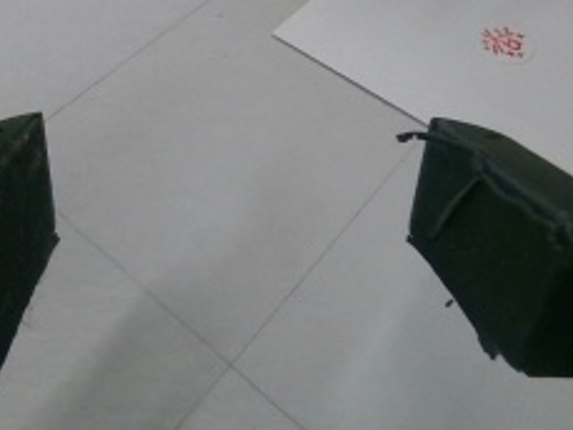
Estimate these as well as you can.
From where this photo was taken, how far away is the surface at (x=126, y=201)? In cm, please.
Looks like 15.2 cm.

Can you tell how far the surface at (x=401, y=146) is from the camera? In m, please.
The camera is 0.178 m from the surface at (x=401, y=146).

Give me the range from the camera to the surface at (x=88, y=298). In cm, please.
13.6 cm or so.

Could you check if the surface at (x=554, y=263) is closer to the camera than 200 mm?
Yes

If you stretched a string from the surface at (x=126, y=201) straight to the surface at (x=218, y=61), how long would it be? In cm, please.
Roughly 6.3 cm in a straight line.

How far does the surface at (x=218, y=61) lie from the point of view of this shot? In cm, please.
The depth is 18.5 cm.

